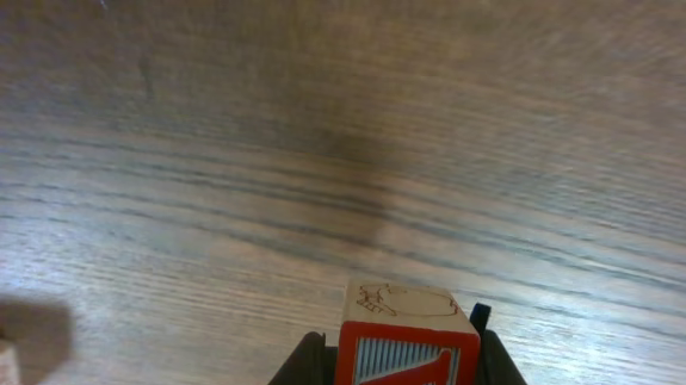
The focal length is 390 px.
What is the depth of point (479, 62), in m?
0.116
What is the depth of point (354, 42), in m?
0.114
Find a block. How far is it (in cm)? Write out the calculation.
Pixel: (409, 337)
Edges: (339, 353), (475, 367)
Span in pixels = √((475 - 339)² + (367 - 353)²) = 137 px
Physical span ≈ 2.7 cm
Distance = focal length × physical span / span in pixels = 390 × 2.7 / 137 = 7.7 cm
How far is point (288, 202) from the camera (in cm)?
13.1
